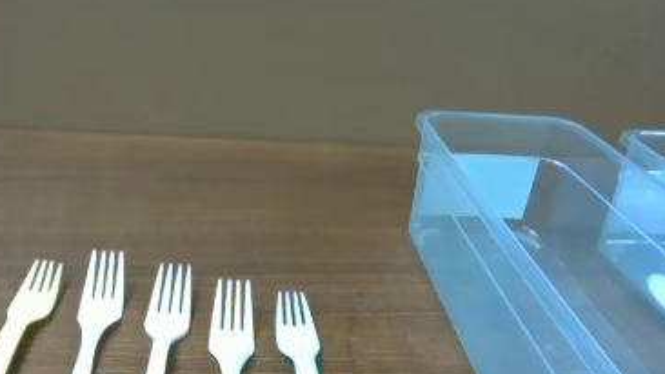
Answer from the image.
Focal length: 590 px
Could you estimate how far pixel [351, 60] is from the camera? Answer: Estimated at 60.8 centimeters.
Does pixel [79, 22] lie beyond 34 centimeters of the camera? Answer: Yes
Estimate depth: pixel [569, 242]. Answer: Maybe 50.3 centimeters.
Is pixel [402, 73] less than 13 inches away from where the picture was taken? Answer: No
